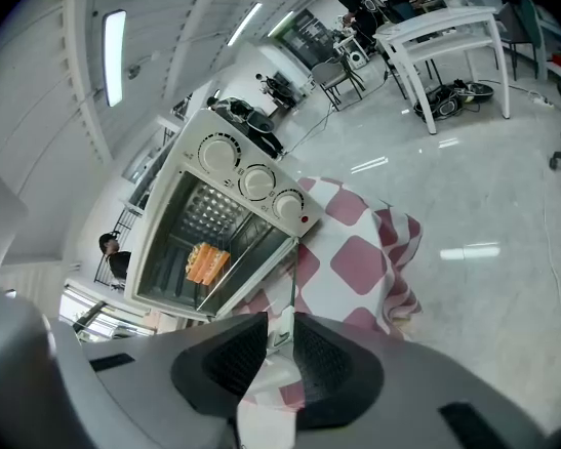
I'm trying to tell which is farther from the camera, the oven at column 230, row 164 or the point at column 278, row 100.
The point at column 278, row 100, I'd say.
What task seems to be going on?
Using a toaster oven
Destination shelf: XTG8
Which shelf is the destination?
XTG8
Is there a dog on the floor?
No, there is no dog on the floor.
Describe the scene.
A gripper is in front of a white toaster oven with three knobs and some food inside, next to a pink-and-white checked cloth. Behind it is a bright room with a shiny floor, a white table, chairs and ceiling lights. A person in a dark cap is at the left.
